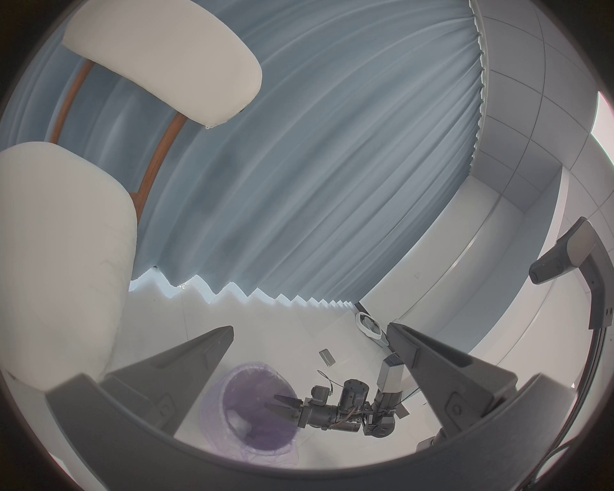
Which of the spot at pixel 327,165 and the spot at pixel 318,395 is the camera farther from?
the spot at pixel 327,165

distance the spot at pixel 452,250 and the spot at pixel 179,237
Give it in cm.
277.9 cm

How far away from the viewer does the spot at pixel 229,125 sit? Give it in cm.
41.1 cm

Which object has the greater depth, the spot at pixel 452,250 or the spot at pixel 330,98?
the spot at pixel 452,250

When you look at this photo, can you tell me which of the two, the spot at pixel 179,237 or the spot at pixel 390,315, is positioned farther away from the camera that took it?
the spot at pixel 390,315

